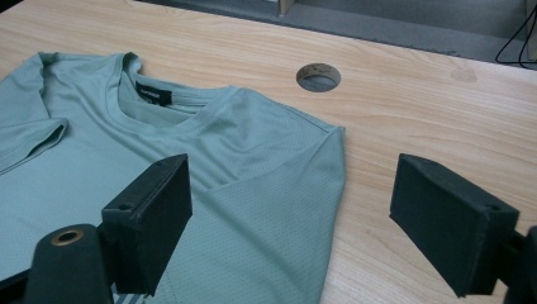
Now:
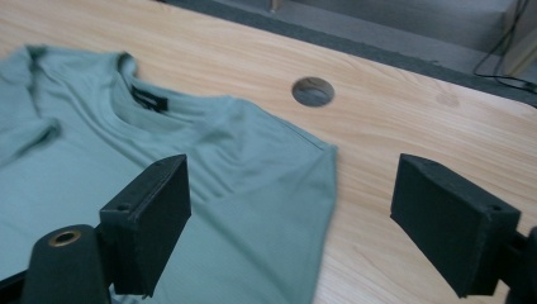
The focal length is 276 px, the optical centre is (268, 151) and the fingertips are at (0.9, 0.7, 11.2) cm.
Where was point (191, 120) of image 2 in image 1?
[195, 112]
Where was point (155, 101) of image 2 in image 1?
[158, 95]
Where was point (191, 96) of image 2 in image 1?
[195, 89]
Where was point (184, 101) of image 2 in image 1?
[187, 94]
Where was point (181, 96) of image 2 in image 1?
[184, 89]
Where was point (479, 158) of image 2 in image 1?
[503, 133]
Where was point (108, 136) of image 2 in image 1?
[114, 132]
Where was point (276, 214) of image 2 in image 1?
[282, 199]
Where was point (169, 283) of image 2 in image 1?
[173, 271]
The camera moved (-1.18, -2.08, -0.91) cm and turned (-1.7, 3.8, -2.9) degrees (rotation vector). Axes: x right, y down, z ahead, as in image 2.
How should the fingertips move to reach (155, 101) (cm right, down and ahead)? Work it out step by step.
Same point in image 1: (158, 95)
Lens distortion: small
With the camera's turn undone = (158, 95) rotated by (1.7, -3.8, 2.9) degrees = (139, 78)
Shift in y = 78 − 101 = -23 px
Pixels from centre = 78 − 151 = -73 px
Depth = (focal length × move down − pixels from centre × move ahead) / shift = (276 × (-2.08) − (-73) × (-0.91)) / (-23) = (-574.08 − 66.43) / (-23) = -640.51 / (-23) = 27.8 cm
Right of the camera = (x − centre x) × depth / focal length = (155 − 268) × 27.8 / 276 = -11.4 cm
Down from the camera = (y − centre y) × depth / focal length = (101 − 151) × 27.8 / 276 = -5.0 cm
From the fingertips = (right, down, depth) − fingertips = (-11.4, -5.0, 27.8) − (0.9, 0.7, 11.2) = (-12.3, -5.7, 16.6) cm
Between the fingers? no
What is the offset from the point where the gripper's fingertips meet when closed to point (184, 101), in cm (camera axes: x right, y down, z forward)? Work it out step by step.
Same point in image 1: (187, 94)
Lens distortion: small
With the camera's turn undone = (187, 94) rotated by (1.7, -3.8, 2.9) degrees = (169, 79)
Shift in y = 79 − 101 = -22 px
Pixels from centre = 79 − 151 = -72 px
Depth = (focal length × move down − pixels from centre × move ahead) / shift = (276 × (-2.08) − (-72) × (-0.91)) / (-22) = (-574.08 − 65.52) / (-22) = -639.6 / (-22) = 29.1 cm
Right of the camera = (x − centre x) × depth / focal length = (184 − 268) × 29.1 / 276 = -8.9 cm
Down from the camera = (y − centre y) × depth / focal length = (101 − 151) × 29.1 / 276 = -5.3 cm
From the fingertips = (right, down, depth) − fingertips = (-8.9, -5.3, 29.1) − (0.9, 0.7, 11.2) = (-9.8, -6.0, 17.9) cm
Between the fingers? no
